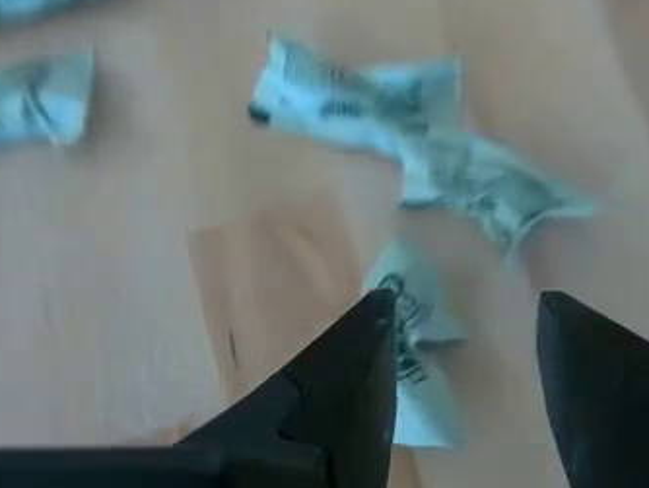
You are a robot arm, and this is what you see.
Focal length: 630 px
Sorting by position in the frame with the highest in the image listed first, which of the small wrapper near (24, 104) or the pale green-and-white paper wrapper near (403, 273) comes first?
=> the small wrapper
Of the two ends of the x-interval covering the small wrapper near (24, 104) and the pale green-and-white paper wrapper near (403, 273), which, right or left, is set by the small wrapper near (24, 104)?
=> left
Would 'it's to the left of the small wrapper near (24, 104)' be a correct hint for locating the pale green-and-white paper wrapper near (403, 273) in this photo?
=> no
